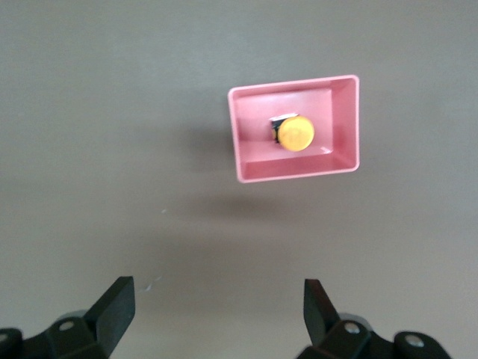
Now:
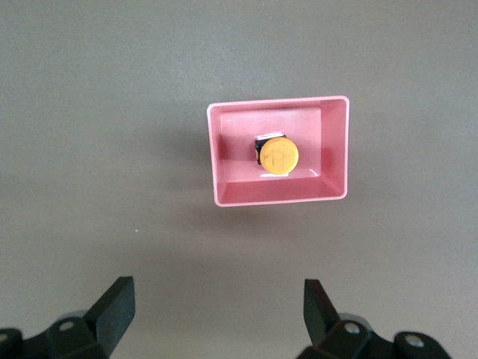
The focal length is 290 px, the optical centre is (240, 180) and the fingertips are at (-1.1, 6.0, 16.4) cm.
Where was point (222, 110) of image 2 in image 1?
[240, 94]
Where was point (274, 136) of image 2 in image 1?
[289, 116]
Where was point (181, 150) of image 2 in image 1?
[202, 134]
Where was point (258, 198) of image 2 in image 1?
[277, 174]
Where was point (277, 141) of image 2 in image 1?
[294, 120]
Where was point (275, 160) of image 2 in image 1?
[293, 137]
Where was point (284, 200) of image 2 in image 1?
[302, 174]
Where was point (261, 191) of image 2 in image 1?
[279, 167]
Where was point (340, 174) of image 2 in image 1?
[352, 149]
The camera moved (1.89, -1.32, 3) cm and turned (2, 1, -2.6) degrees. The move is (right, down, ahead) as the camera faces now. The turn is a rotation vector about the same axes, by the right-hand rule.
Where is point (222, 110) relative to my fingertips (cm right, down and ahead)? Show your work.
Same point in image 1: (240, 94)
Lens distortion: small
Without the rotation = (240, 94) rotated by (-2, -1, 2.6) degrees = (239, 105)
Shift in x = 239 - 222 = 17 px
Pixels from centre = 239 - 240 = -1 px
Depth = (focal length * move right - pixels from centre * move ahead) / shift = (290 * 1.89 - (-1) * 3) / 17 = (548.1 - (-3)) / 17 = 551.1 / 17 = 32.4 cm
Right of the camera = (x - centre x) * depth / focal length = (222 - 240) * 32.4 / 290 = -2.0 cm
Down from the camera = (y - centre y) * depth / focal length = (110 - 180) * 32.4 / 290 = -7.8 cm
From the fingertips = (right, down, depth) - fingertips = (-2.0, -7.8, 32.4) - (-1.1, 6.0, 16.4) = (-0.9, -13.8, 16.0) cm
Between the fingers? no
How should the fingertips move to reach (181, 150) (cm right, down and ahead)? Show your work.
Same point in image 1: (202, 134)
Lens distortion: small
Without the rotation = (202, 134) rotated by (-2, -1, 2.6) degrees = (199, 142)
Shift in x = 199 - 181 = 18 px
Pixels from centre = 199 - 240 = -41 px
Depth = (focal length * move right - pixels from centre * move ahead) / shift = (290 * 1.89 - (-41) * 3) / 18 = (548.1 - (-123)) / 18 = 671.1 / 18 = 37.3 cm
Right of the camera = (x - centre x) * depth / focal length = (181 - 240) * 37.3 / 290 = -7.6 cm
Down from the camera = (y - centre y) * depth / focal length = (150 - 180) * 37.3 / 290 = -3.9 cm
From the fingertips = (right, down, depth) - fingertips = (-7.6, -3.9, 37.3) - (-1.1, 6.0, 16.4) = (-6.5, -9.9, 20.9) cm
Between the fingers? no
